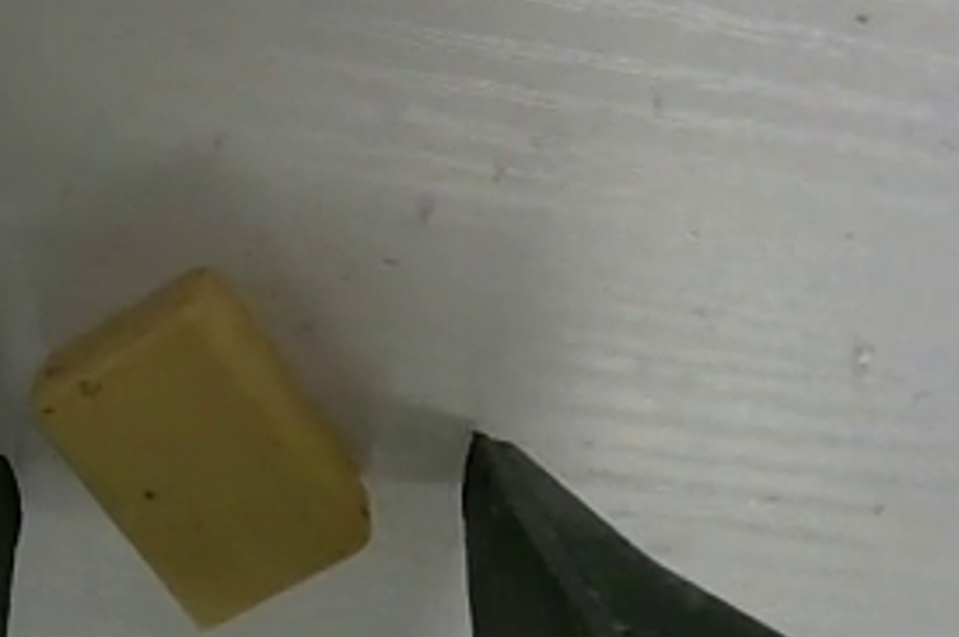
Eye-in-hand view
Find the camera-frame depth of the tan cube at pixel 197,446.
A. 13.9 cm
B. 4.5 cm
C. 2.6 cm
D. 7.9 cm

A

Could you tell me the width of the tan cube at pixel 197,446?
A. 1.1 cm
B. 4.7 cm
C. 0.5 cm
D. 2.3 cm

D

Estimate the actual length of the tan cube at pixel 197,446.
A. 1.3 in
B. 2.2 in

A

